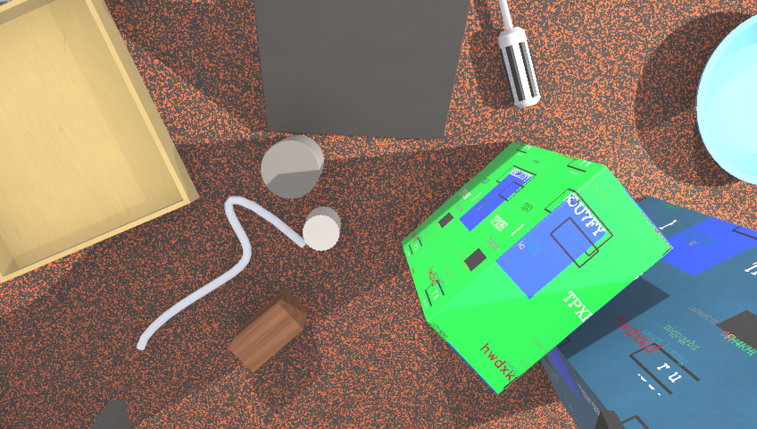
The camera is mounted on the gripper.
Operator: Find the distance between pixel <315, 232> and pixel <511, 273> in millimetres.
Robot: 156
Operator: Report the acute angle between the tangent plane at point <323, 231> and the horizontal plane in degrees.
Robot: 0
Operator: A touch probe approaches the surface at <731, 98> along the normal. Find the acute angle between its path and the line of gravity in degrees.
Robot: 0
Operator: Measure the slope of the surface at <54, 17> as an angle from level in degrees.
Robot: 0
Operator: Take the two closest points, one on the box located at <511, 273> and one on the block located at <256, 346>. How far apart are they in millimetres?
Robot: 84
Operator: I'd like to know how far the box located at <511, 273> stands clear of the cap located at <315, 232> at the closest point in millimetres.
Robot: 44
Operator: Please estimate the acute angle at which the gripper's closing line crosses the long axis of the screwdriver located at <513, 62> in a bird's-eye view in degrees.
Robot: 71
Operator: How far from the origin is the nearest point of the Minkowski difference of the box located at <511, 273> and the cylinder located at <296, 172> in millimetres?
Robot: 74
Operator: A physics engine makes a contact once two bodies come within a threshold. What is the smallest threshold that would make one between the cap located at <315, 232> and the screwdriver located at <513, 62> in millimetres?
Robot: 140
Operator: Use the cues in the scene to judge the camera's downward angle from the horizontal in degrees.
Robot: 79
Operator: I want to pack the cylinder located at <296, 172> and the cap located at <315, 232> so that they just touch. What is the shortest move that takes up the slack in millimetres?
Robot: 17
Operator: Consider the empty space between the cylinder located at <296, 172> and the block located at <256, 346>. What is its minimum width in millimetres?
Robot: 74
